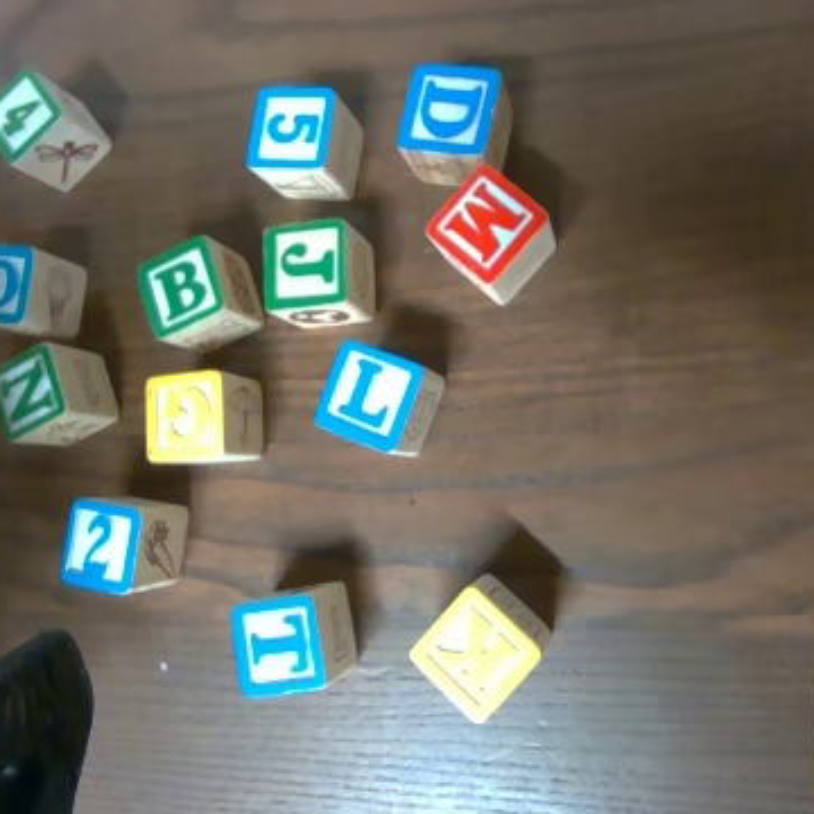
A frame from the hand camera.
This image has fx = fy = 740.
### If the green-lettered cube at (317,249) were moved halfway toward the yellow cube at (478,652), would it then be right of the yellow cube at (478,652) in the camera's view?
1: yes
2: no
2

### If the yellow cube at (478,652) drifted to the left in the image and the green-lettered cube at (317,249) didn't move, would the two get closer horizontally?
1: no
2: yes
2

